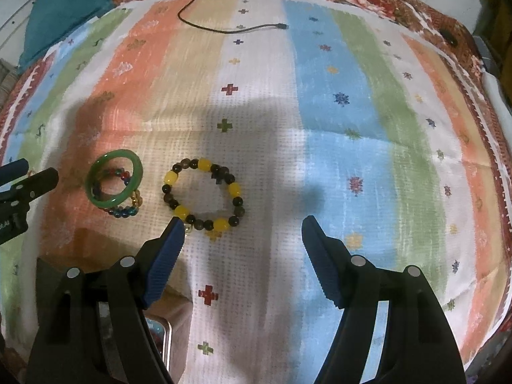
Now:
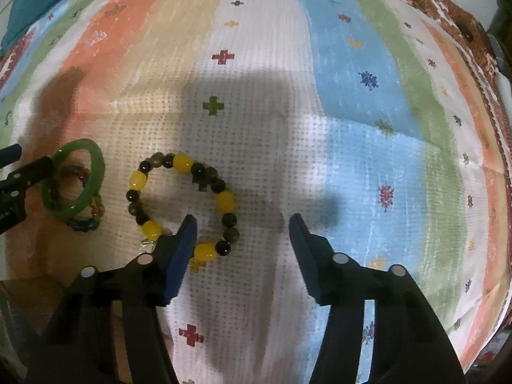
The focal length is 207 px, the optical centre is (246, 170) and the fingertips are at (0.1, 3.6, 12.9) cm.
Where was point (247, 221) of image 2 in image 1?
[249, 203]
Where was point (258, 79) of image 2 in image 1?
[255, 105]
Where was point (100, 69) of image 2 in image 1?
[132, 96]
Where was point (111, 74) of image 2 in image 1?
[142, 101]
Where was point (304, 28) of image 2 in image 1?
[291, 61]
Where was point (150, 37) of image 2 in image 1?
[171, 71]
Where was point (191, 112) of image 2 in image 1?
[209, 130]
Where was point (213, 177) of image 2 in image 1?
[226, 173]
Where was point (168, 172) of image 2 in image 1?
[193, 172]
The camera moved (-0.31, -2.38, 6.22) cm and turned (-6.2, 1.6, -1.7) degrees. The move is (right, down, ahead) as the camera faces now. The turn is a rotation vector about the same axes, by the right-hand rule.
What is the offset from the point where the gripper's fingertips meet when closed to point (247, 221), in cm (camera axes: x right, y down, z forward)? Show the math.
In image 1: (249, 203)
Lens distortion: small
Corrected for the turn = (249, 203) rotated by (6.2, -1.6, 1.7) degrees = (243, 180)
Shift in y = 180 - 221 = -41 px
Pixels from centre = 180 - 170 = 10 px
Depth = (focal length * move down - pixels from centre * move ahead) / shift = (207 * (-2.38) - 10 * 6.22) / (-41) = (-492.66 - 62.2) / (-41) = -554.86 / (-41) = 13.5 cm
Right of the camera = (x - centre x) * depth / focal length = (247 - 246) * 13.5 / 207 = 0.1 cm
Down from the camera = (y - centre y) * depth / focal length = (221 - 170) * 13.5 / 207 = 3.3 cm
From the fingertips = (right, down, depth) - fingertips = (0.1, 3.3, 13.5) - (0.1, 3.6, 12.9) = (0.0, -0.3, 0.6) cm
If I closed now, would that point be between the fingertips? maybe
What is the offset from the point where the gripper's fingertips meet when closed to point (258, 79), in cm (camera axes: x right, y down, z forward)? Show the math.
In image 1: (255, 105)
Lens distortion: small
Corrected for the turn = (255, 105) rotated by (6.2, -1.6, 1.7) degrees = (252, 80)
Shift in x = 252 - 258 = -6 px, too small to triangulate
Estimated depth: about 15.9 cm
Right of the camera: about 1.0 cm
Down from the camera: about -7.5 cm
From the fingertips = (right, down, depth) - fingertips = (1.0, -7.5, 15.9) - (0.1, 3.6, 12.9) = (0.9, -11.1, 3.0) cm
If I closed now, would that point be between the fingertips? no
